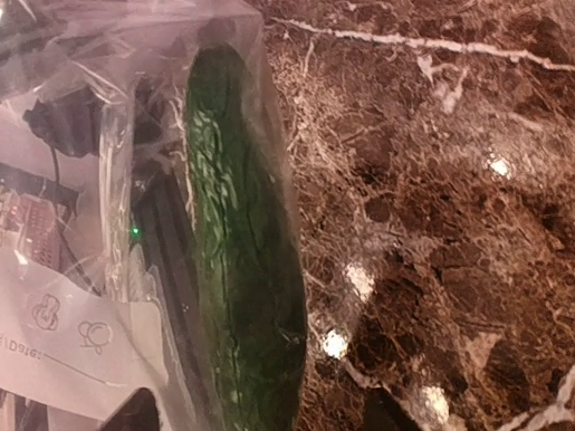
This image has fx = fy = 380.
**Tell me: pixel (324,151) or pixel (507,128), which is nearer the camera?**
Of the two, pixel (324,151) and pixel (507,128), the one nearest the camera is pixel (507,128).

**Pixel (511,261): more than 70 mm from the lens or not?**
Yes

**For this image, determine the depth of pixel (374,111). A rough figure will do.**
Measured from the camera, pixel (374,111) is 207 mm away.

